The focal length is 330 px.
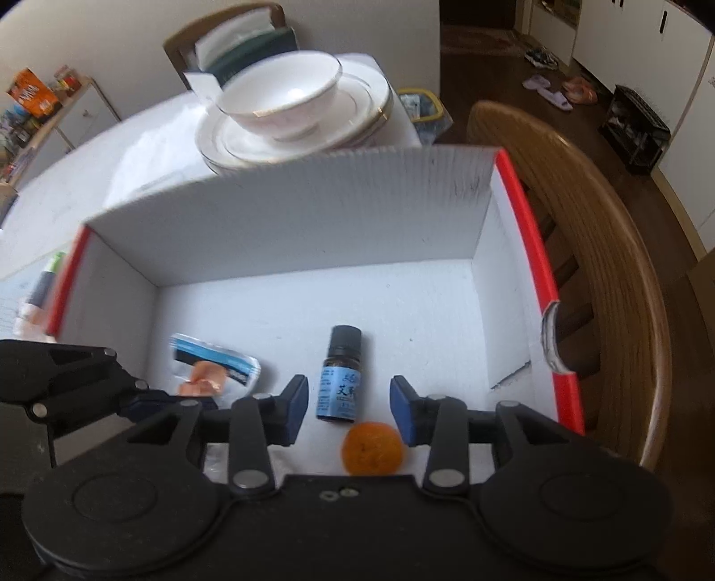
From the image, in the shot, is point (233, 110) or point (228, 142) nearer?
point (233, 110)

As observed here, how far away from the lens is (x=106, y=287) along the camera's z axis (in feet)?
0.673

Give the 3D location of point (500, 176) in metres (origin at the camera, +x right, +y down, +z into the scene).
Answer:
(0.076, -0.066, 0.148)

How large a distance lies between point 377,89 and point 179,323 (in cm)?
29.1

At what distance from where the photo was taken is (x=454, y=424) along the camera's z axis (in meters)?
0.080

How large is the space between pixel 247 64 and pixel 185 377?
0.392 metres

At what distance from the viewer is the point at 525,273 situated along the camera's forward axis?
0.132m

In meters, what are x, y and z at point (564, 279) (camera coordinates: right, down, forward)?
(0.238, -0.029, 0.315)

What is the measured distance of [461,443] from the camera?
0.230 ft

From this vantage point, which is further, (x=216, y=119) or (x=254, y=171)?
(x=216, y=119)

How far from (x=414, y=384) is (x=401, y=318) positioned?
0.047 metres

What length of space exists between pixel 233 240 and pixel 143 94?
1284 millimetres

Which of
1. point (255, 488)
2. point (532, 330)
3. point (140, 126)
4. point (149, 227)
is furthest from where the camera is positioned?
point (140, 126)

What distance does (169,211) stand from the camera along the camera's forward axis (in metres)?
0.186

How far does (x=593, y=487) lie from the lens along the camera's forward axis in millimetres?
44

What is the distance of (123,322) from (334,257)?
0.589ft

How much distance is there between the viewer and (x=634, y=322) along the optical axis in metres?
0.189

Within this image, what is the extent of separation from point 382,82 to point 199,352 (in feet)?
0.990

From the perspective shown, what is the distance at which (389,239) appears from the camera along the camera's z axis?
0.727 ft

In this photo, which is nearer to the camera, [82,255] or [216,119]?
[82,255]

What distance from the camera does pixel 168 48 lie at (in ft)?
2.461

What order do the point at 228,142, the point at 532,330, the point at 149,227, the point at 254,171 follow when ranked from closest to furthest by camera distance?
1. the point at 532,330
2. the point at 254,171
3. the point at 149,227
4. the point at 228,142

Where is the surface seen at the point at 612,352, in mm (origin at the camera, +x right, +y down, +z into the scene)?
(221, 40, 214)
